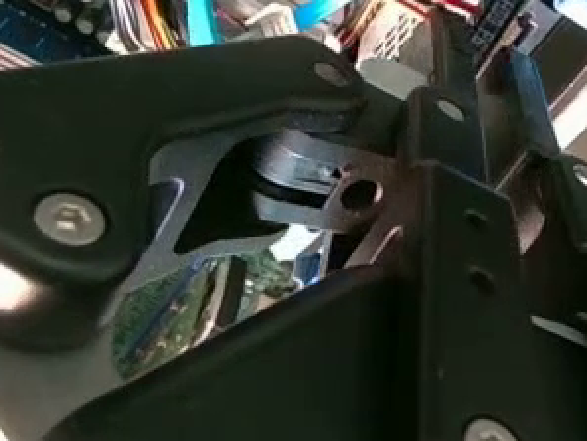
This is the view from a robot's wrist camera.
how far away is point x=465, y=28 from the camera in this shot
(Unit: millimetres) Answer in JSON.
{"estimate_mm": 148}

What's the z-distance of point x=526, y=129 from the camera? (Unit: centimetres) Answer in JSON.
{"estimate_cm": 12.8}

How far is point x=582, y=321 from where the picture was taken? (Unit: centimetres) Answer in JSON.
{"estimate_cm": 9.5}

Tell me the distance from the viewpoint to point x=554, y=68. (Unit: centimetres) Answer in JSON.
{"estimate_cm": 17.4}

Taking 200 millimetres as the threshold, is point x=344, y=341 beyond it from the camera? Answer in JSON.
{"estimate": false}

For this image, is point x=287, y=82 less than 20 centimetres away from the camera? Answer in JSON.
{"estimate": true}

